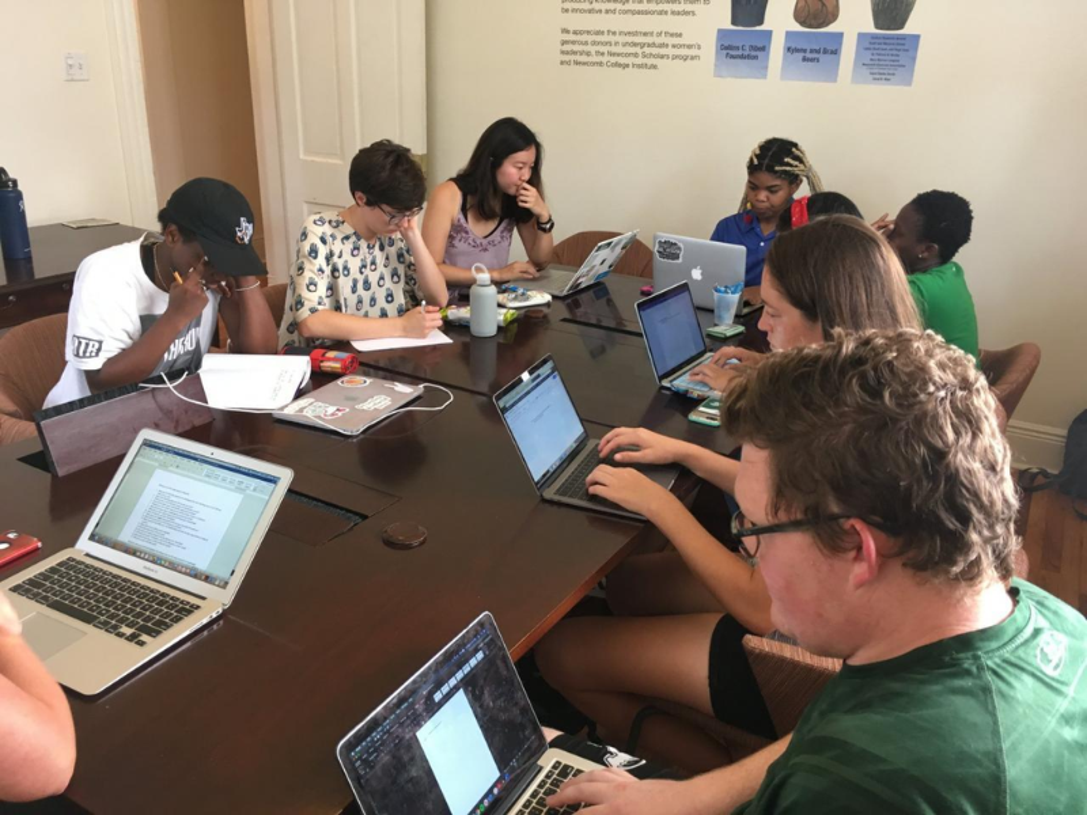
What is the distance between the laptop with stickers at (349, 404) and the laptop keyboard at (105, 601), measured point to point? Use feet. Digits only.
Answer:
2
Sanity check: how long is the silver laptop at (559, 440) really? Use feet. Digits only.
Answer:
1
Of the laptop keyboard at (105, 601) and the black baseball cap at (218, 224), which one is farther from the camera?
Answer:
black baseball cap
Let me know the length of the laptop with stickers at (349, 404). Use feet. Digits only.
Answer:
1
